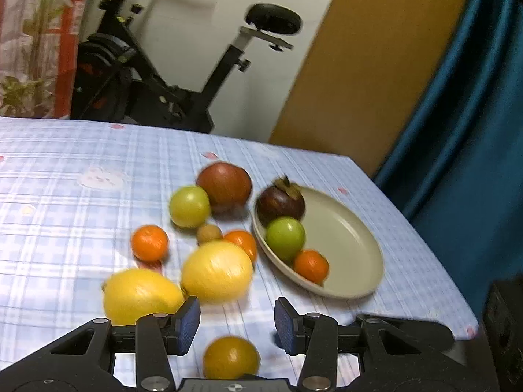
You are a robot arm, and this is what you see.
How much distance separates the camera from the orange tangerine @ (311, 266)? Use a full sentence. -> Seen from the camera, the orange tangerine @ (311, 266) lies at a depth of 28.2 centimeters.
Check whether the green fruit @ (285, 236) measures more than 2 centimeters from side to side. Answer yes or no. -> Yes.
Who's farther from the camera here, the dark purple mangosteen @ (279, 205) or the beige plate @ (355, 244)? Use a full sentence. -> Of the dark purple mangosteen @ (279, 205) and the beige plate @ (355, 244), the one sitting further away is the beige plate.
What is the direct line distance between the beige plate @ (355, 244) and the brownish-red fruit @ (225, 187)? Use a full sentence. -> The distance of the beige plate @ (355, 244) from the brownish-red fruit @ (225, 187) is about 21.5 centimeters.
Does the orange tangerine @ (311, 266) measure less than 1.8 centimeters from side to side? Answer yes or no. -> No.
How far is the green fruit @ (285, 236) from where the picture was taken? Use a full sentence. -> The green fruit @ (285, 236) sits 29.2 centimeters from the camera.
